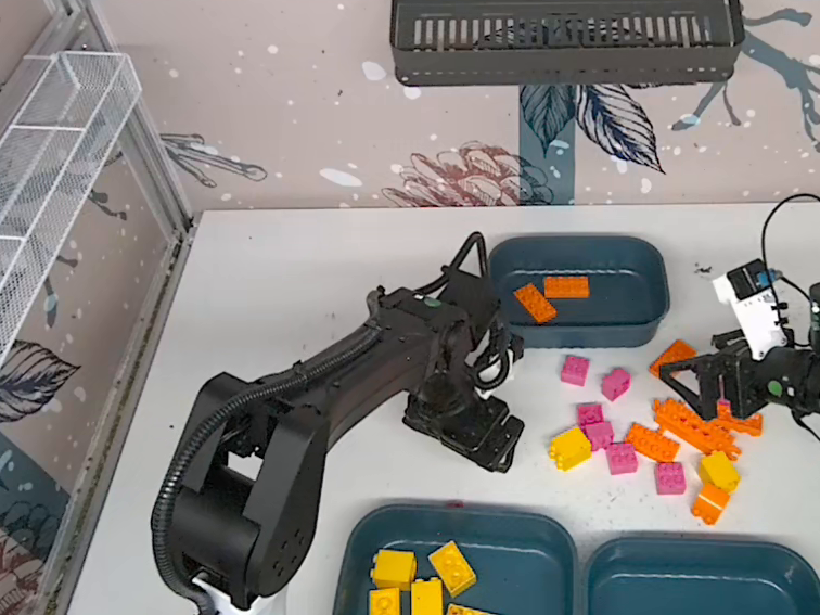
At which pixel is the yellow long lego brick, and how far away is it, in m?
(384, 605), 0.849 m
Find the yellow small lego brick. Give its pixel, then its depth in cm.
(720, 471), 94.2 cm
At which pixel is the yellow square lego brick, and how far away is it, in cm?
(573, 450), 95.8 cm
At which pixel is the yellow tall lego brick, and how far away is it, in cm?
(427, 594), 83.9 cm
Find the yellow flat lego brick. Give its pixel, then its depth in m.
(448, 562), 0.874 m
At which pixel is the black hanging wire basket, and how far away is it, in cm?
(569, 28), 109.0 cm
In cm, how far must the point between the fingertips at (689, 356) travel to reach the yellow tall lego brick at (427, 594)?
38.1
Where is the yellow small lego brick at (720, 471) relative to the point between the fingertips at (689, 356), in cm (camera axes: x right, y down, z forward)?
5.4, 14.4, 7.2
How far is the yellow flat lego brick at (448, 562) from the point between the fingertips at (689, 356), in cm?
35.1
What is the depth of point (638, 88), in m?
1.148
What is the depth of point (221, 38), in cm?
106.7
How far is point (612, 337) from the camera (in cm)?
107.2
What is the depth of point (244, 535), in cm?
50.5
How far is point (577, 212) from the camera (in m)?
1.278
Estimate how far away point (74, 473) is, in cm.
100.3
